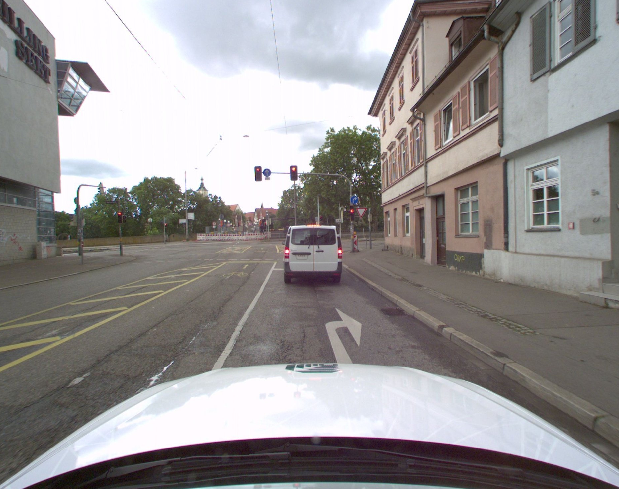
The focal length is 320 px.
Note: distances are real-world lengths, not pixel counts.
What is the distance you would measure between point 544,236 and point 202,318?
26.9 feet

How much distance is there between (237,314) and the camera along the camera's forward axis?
6.54 meters

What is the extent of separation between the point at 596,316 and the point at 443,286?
12.6 feet

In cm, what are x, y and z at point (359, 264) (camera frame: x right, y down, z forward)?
(232, 93, 1497)

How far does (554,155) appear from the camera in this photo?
747 centimetres

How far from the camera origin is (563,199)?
7.28 m

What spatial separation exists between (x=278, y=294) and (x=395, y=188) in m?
14.4

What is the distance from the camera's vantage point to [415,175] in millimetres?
16437

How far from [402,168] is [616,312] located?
578 inches

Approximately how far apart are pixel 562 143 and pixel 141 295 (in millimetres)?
10922

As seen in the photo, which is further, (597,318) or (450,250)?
(450,250)

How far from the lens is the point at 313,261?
984cm

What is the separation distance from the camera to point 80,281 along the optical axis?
12.2 m

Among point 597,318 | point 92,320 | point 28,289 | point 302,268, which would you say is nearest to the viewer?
point 597,318

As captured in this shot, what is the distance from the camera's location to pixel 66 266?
17777mm

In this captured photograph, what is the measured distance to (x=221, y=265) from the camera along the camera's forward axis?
1577cm

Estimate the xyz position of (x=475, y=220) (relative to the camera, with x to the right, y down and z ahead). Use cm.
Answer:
(576, -82, 1118)

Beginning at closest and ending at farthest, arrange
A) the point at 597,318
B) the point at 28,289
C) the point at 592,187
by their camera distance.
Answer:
the point at 597,318 → the point at 592,187 → the point at 28,289

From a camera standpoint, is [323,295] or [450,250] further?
[450,250]

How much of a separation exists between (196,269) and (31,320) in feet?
26.7

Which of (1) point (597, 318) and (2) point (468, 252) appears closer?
(1) point (597, 318)

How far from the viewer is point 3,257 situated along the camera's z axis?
18384mm

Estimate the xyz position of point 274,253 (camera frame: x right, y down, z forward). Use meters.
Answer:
(-2.45, 0.66, 22.84)
